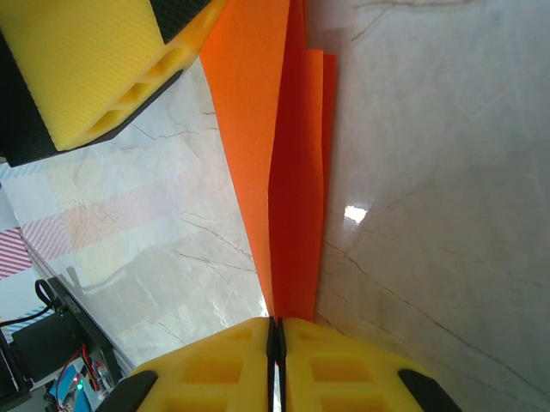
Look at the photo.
> Where along the depth axis is the orange paper located at x=296, y=197, counting from the camera? Roughly is fine.
8 centimetres
> depth from camera for pixel x=435, y=208
Roughly is fine.
6 centimetres
> How far into the scene is pixel x=238, y=27, counting from the camera? Roughly is fine.
7 centimetres
> Let me check the distance from pixel x=131, y=65 to pixel x=232, y=139. Roughly is fine.
3 centimetres
> For this image, determine the depth of pixel x=131, y=65. Roughly is fine.
7 centimetres
> Can you tell how far pixel x=369, y=290 is from the camera? Roughly is fine.
8 centimetres
> Please compute the straight-line distance between the orange paper located at x=296, y=197 and pixel x=19, y=123. Roughly is fine.
7 centimetres
